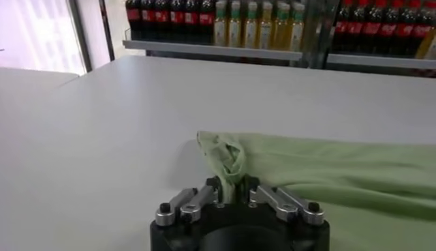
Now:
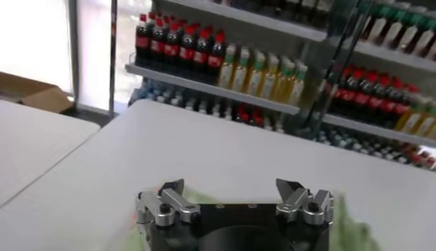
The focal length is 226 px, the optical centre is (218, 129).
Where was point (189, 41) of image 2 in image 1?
[178, 3]
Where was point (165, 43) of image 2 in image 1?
[154, 10]
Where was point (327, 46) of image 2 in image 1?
out of view
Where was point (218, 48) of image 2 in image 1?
[207, 5]
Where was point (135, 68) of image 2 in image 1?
[133, 42]
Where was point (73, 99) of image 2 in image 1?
hidden
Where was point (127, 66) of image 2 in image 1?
[124, 42]
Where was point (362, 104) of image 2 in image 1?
[373, 35]
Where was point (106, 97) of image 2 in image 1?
hidden
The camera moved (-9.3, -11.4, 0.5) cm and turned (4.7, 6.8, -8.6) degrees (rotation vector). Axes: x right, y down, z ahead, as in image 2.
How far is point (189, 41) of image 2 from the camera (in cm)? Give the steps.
In image 1: (178, 3)
Lens distortion: small
With the camera's turn undone = (178, 3) rotated by (-4.7, -6.8, 8.6) degrees = (170, 17)
Parallax in y = 17 − 41 = -24 px
Pixels from centre = 17 − 129 = -112 px
Depth = (focal length × move down − pixels from centre × move ahead) / parallax = (226 × (-11.4) − (-112) × 0.5) / (-24) = (-2576.4 − (-56)) / (-24) = -2520.4 / (-24) = 105.0 cm
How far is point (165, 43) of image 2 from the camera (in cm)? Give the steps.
In image 1: (154, 10)
Lens distortion: small
With the camera's turn undone = (154, 10) rotated by (-4.7, -6.8, 8.6) degrees = (145, 19)
Parallax in y = 19 − 43 = -24 px
Pixels from centre = 19 − 129 = -110 px
Depth = (focal length × move down − pixels from centre × move ahead) / parallax = (226 × (-11.4) − (-110) × 0.5) / (-24) = (-2576.4 − (-55)) / (-24) = -2521.4 / (-24) = 105.1 cm
